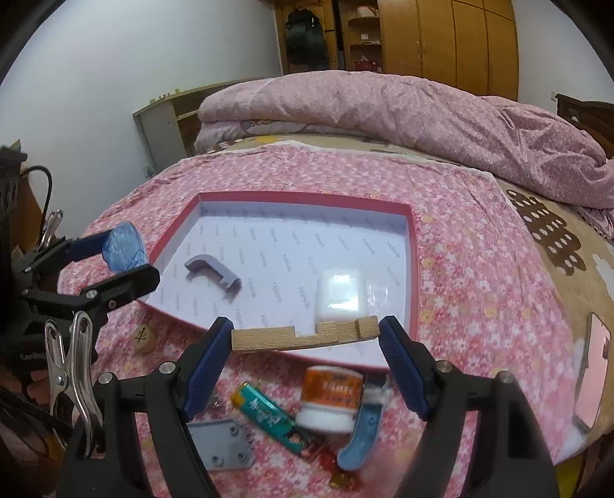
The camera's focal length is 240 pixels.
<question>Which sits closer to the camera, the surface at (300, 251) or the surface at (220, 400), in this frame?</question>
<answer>The surface at (220, 400).</answer>
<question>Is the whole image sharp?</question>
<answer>Most of it is fairly clear, but there is a blurry patch near the bottom, right of centre.</answer>
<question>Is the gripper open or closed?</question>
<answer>Open, with its fingers apart.</answer>
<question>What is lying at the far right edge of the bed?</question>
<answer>It is a pink smartphone.</answer>
